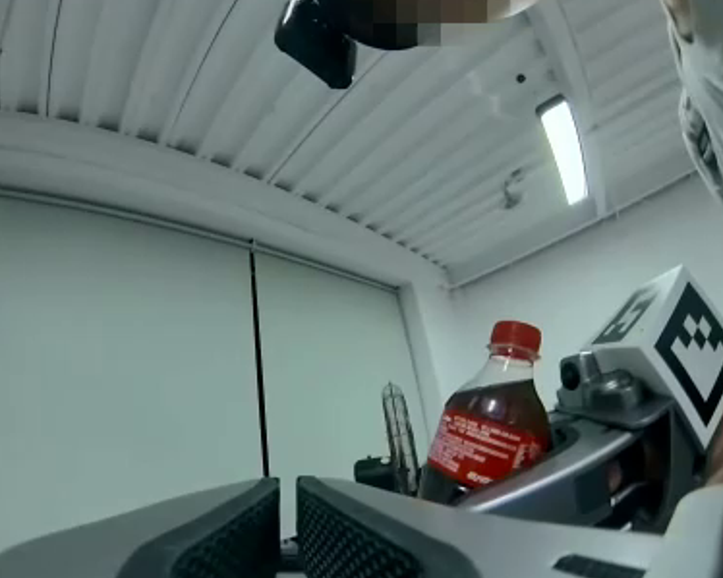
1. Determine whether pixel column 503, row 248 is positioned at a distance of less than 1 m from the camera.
no
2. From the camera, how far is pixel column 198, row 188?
about 1.46 m
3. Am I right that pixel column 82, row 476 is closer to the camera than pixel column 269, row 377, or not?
yes
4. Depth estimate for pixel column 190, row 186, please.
about 1.43 m
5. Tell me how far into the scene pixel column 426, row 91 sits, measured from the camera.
about 1.53 m
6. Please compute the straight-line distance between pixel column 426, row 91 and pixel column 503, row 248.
about 1.94 m
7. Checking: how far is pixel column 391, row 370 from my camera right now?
about 2.39 m
